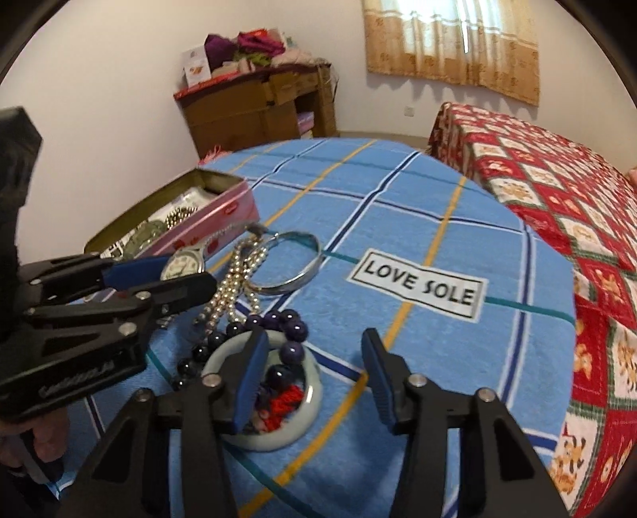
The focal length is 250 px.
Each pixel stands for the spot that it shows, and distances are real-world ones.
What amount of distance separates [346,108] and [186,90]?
1397 mm

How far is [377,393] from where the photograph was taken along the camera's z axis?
0.086 metres

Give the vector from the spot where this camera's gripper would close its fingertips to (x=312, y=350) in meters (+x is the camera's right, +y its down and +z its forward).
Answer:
(0.000, 0.010, 0.012)

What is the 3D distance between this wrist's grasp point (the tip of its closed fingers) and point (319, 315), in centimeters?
3.0

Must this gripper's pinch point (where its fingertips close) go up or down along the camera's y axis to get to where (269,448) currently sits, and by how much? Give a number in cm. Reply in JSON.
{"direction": "down", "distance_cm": 5.0}

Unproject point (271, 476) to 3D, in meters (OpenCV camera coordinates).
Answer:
(-0.019, 0.099, 0.086)

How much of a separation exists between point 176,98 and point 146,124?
0.254m

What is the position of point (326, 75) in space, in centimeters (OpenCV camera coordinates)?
(12.5, -156.8, 148.8)

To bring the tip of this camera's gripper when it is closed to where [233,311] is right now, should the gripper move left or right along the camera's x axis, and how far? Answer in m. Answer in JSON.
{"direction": "left", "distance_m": 0.057}

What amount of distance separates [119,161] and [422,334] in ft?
4.424

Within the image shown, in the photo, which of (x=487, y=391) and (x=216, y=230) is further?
(x=216, y=230)

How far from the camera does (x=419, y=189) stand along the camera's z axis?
8.96 inches

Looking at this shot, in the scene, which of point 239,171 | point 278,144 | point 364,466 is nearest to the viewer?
point 364,466

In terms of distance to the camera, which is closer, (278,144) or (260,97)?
(278,144)

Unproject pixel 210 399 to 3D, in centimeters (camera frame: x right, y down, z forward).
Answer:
(-3.2, 4.1, 6.5)

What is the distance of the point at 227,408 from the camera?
65mm

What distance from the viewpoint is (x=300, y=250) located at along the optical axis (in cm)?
20.5

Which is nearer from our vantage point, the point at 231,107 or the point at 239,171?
the point at 239,171

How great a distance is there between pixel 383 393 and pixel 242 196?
8.06 inches

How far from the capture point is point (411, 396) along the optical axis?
2.73 inches

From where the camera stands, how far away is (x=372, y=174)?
265mm

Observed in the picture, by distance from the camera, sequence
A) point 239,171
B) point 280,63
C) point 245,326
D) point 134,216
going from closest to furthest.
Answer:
point 245,326, point 134,216, point 239,171, point 280,63

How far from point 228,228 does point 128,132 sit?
120.8cm

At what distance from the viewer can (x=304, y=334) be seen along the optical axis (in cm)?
12.5

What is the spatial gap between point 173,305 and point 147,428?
6.5 centimetres

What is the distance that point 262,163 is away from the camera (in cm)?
34.2

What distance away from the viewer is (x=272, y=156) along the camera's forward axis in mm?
357
